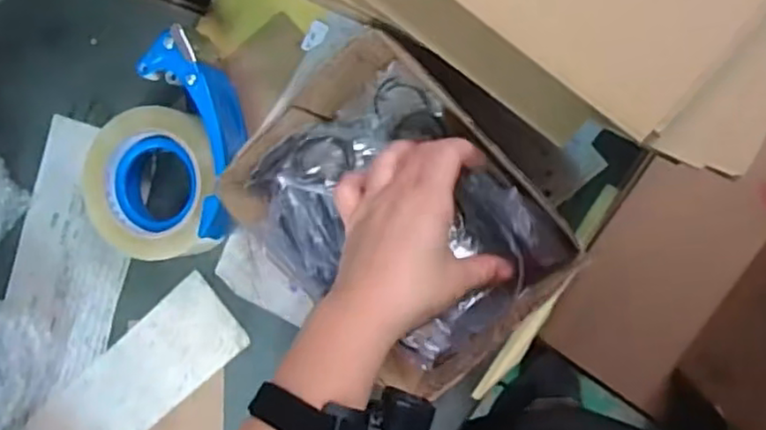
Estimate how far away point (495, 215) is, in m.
0.43
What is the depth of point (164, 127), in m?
0.48
